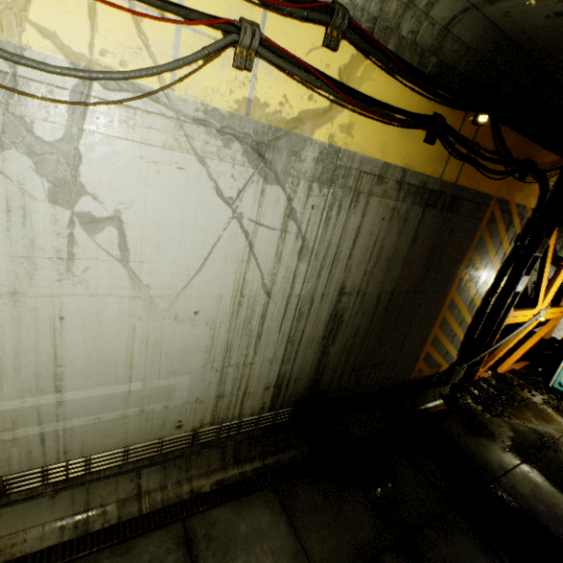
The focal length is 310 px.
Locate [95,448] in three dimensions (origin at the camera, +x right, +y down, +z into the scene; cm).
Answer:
(-244, 219, 406)

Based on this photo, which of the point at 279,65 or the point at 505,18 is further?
the point at 505,18

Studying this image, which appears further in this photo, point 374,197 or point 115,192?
point 374,197

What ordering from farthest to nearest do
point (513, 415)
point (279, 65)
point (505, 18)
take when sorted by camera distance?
point (513, 415) → point (505, 18) → point (279, 65)

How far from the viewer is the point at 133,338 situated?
3657 mm

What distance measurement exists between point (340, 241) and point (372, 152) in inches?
50.4

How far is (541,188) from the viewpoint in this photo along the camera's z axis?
6544mm

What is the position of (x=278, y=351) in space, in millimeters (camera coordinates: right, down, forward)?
(-44, 1114, 4919)

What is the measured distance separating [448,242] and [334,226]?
284cm

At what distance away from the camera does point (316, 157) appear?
378cm

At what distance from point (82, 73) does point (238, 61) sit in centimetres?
133

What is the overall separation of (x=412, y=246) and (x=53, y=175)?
5124mm

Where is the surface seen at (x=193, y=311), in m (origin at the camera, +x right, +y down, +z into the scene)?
(-1.11, 0.37, 3.88)

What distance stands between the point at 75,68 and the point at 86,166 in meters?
0.74

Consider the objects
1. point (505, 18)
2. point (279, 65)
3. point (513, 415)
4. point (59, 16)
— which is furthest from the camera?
point (513, 415)

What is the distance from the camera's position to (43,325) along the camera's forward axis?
3.14 metres

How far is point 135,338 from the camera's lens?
3668 millimetres

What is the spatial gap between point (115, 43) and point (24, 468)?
4.69 metres

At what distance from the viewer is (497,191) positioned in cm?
592

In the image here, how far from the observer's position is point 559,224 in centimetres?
1113

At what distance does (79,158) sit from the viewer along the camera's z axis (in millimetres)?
2697

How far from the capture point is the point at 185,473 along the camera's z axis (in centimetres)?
494

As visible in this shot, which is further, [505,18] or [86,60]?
[505,18]
